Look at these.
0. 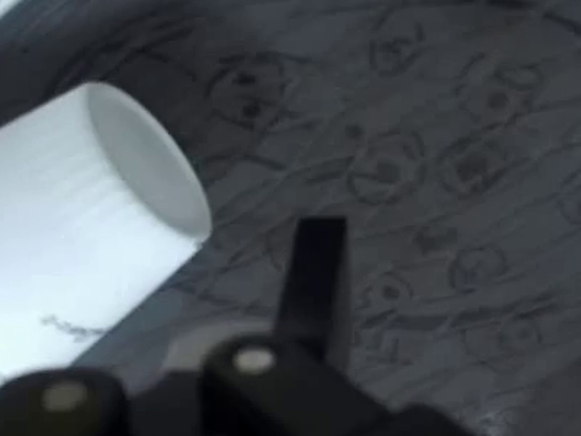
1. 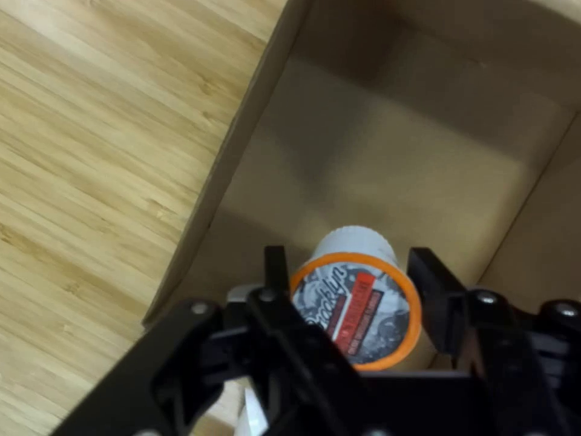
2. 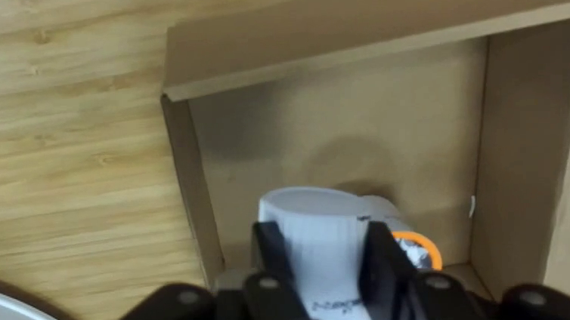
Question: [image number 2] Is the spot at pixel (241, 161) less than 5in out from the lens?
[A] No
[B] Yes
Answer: [A]

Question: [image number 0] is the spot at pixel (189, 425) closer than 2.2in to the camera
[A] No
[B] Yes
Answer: [A]

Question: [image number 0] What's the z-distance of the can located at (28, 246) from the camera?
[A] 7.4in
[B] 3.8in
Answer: [A]

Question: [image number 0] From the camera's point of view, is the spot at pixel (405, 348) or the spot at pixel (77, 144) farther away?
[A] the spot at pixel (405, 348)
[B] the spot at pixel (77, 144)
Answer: [A]

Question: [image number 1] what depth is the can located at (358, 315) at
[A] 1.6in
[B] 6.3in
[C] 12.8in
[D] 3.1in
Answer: [B]

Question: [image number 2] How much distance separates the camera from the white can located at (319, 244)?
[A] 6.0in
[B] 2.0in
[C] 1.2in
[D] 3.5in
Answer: [A]

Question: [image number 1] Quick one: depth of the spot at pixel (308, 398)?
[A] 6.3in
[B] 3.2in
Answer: [B]

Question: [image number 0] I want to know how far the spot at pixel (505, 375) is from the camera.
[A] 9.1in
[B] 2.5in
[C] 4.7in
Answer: [A]

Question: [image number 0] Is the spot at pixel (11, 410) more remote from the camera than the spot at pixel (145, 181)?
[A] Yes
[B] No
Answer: [B]

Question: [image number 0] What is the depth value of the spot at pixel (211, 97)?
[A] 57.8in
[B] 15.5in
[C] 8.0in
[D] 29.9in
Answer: [C]

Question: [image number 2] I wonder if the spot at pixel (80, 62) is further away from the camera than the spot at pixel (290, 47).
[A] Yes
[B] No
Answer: [A]

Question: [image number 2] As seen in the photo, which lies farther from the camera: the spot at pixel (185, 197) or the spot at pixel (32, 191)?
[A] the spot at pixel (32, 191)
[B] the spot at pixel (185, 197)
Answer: [A]

